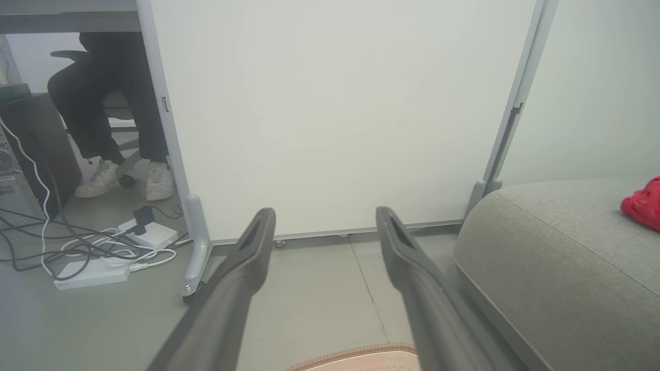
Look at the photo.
Range to the surface at (588, 174), in m?
0.971 m

What's the range from the camera to the surface at (204, 19), in m?
0.511 m

Identify whichever of the surface at (105, 218) and the surface at (531, 217) lies farther from the camera.
The surface at (105, 218)

